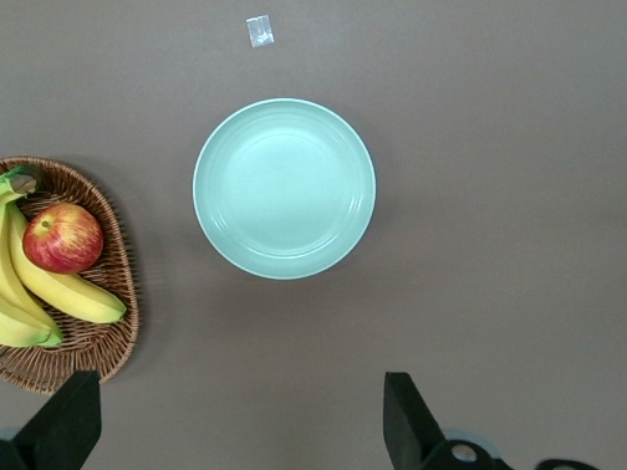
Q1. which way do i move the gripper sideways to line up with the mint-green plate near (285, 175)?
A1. Right.

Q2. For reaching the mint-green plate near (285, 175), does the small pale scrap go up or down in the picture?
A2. Down.

